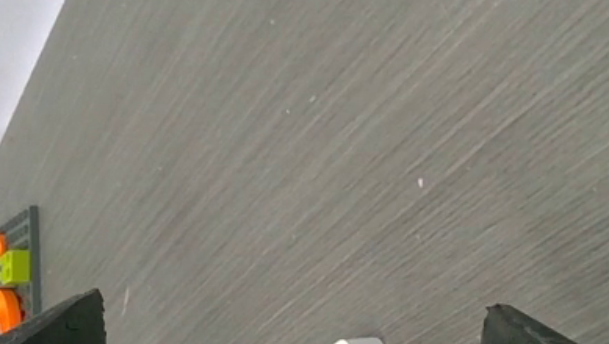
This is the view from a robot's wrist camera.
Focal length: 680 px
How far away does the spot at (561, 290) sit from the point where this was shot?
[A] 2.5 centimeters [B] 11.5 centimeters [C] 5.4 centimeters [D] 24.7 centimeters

D

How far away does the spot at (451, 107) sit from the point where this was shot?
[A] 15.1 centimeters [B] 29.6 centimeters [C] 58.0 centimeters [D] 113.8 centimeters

B

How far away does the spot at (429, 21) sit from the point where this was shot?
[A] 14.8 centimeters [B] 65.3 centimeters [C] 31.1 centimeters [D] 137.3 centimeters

C

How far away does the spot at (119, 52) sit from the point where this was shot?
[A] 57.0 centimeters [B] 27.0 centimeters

A

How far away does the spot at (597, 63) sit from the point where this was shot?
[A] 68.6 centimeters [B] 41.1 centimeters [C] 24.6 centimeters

C

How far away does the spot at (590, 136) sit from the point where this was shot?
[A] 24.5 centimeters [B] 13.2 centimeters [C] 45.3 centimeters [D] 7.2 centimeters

A

